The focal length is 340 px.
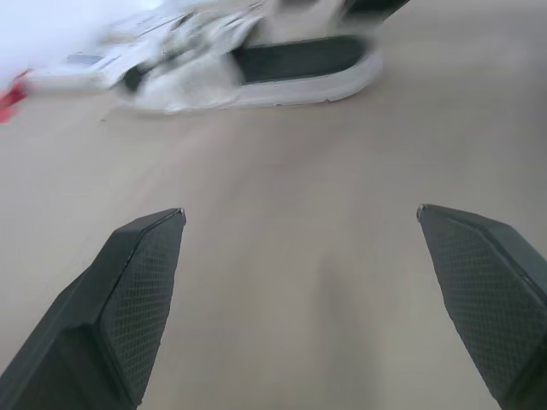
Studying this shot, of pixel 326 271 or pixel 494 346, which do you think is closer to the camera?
pixel 494 346

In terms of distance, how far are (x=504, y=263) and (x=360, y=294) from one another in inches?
3.76

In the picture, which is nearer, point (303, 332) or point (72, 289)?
point (72, 289)

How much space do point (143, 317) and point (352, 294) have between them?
0.109 m

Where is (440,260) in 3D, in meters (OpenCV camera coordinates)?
(0.045, 0.015, 0.091)

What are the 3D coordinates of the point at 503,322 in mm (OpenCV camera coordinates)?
(45, 23, 65)

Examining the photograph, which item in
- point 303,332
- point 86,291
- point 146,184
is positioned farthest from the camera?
point 146,184

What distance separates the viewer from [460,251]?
7.9 cm

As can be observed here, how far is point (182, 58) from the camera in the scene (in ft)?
0.981

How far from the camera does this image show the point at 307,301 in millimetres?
158

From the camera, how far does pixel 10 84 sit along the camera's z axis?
1.656 ft

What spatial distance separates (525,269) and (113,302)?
75 millimetres

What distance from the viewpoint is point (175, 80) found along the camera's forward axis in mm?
301

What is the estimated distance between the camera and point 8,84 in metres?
0.502

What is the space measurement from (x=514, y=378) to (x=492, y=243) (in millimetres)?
26

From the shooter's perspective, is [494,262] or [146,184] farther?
[146,184]

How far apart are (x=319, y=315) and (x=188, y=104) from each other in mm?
246

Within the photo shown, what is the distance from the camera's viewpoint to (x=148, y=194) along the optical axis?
263mm

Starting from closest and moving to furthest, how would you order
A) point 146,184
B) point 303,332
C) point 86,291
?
point 86,291 → point 303,332 → point 146,184

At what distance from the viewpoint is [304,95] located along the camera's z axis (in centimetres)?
28.6

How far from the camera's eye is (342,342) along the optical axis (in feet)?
0.456

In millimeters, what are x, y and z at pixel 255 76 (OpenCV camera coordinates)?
(-17, -113, 295)

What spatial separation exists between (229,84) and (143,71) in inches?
3.29
